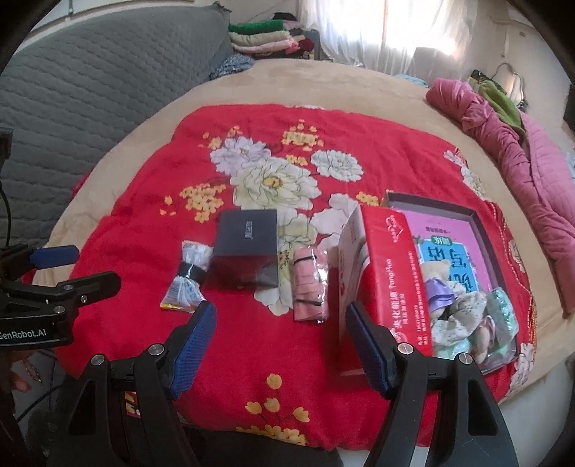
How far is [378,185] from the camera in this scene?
38.6 centimetres

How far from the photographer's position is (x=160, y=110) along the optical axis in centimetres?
67.2

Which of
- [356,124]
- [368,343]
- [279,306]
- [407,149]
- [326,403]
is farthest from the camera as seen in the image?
[356,124]

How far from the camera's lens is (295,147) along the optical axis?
45.6 cm

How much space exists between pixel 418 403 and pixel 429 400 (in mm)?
237

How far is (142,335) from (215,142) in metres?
0.446

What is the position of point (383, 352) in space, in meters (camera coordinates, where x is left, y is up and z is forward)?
(-0.039, -0.041, 0.073)

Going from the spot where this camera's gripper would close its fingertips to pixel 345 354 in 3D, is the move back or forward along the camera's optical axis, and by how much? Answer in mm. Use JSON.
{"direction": "forward", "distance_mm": 71}

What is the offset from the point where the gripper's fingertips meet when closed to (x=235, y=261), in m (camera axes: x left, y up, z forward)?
(0.054, 0.019, 0.113)

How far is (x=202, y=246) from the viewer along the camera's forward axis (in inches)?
11.38

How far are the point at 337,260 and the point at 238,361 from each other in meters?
0.178

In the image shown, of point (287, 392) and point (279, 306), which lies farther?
point (279, 306)

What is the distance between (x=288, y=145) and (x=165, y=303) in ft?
1.311

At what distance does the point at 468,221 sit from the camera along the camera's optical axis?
33.3 centimetres

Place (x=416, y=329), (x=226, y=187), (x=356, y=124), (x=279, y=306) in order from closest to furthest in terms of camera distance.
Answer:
(x=416, y=329) → (x=279, y=306) → (x=226, y=187) → (x=356, y=124)

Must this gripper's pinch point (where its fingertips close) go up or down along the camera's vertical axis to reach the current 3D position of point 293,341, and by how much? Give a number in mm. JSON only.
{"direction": "down", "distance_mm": 72}

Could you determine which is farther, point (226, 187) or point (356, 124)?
point (356, 124)

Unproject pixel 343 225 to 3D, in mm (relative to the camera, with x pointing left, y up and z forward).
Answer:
(-90, 31, 325)

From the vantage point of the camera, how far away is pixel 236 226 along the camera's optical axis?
260mm

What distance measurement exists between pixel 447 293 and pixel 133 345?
376 mm

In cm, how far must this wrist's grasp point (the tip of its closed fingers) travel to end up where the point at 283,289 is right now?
15.2

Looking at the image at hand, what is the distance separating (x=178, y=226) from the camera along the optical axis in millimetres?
327

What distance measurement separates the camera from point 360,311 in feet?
0.332

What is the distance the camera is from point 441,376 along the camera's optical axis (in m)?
0.058

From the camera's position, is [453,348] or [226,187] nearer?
[453,348]

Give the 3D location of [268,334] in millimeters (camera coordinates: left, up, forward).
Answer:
(17, -102, 242)

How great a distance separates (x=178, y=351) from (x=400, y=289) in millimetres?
185
